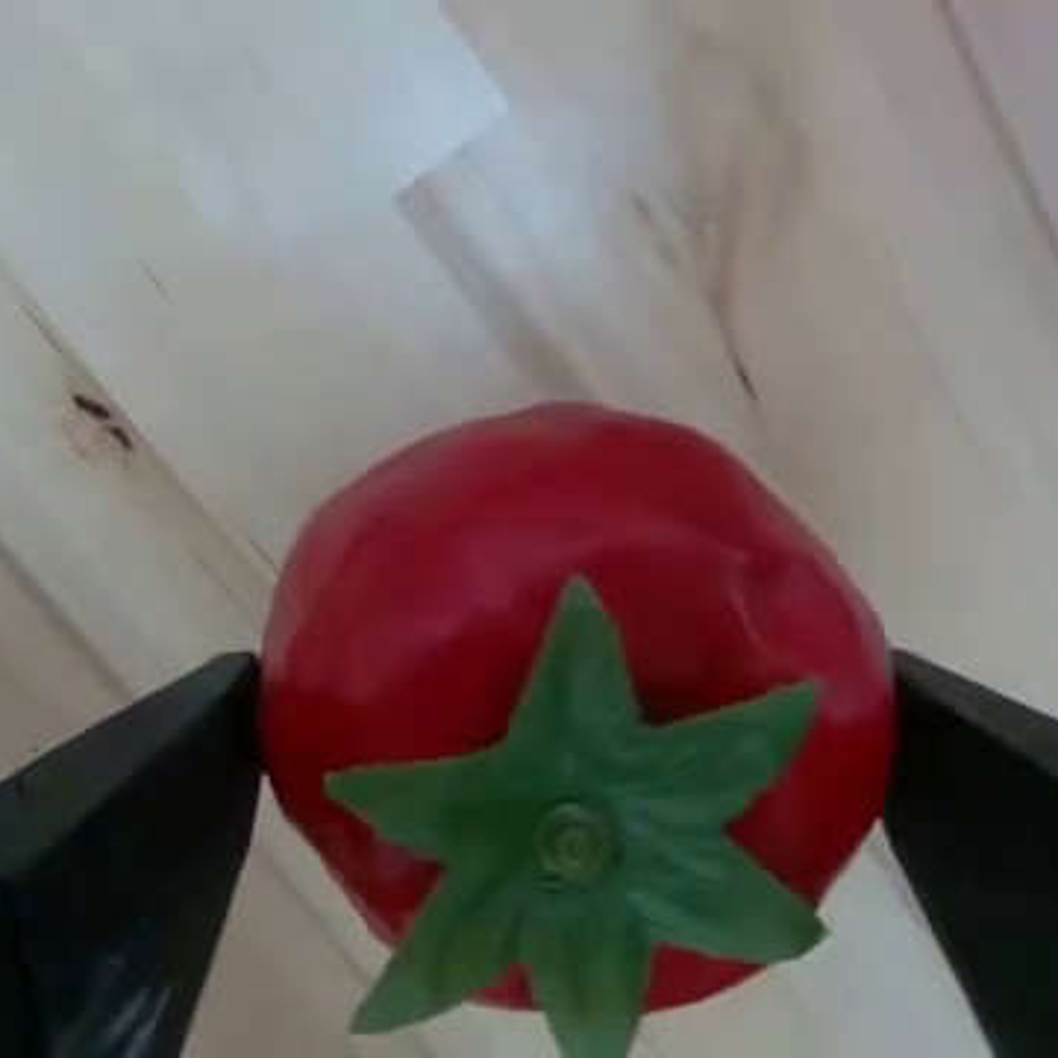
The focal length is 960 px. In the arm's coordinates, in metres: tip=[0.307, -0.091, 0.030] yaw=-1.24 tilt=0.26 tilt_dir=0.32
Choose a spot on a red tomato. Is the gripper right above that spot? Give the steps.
Red tomato: pixel (571, 721)
Spot straight below the gripper: (565, 696)
Gap right in the picture ≈ -0.002 m
Gap up in the picture ≈ 0.005 m (as if seen from straight overhead; perspective puts the point's pixel below the landing spot)
Picture right, in the arm's axes = (cos(yaw), sin(yaw)) = (cos(-1.24), sin(-1.24)) = (0.325, -0.946)
Picture up, in the arm's axes = (-sin(yaw), cos(yaw)) = (0.946, 0.325)
Move = gap right × picture right + gap up × picture up = -0.002 × (0.325, -0.946) + 0.005 × (0.946, 0.325) = (0.004, 0.004) m
Target = tip + move = (0.307, -0.091) + (0.004, 0.004) = (0.311, -0.087) m
Length of the move = √(0.004² + 0.004²) = 0.006 m
Lined up (within 0.02 m)? 0.006 < 0.02, so yes
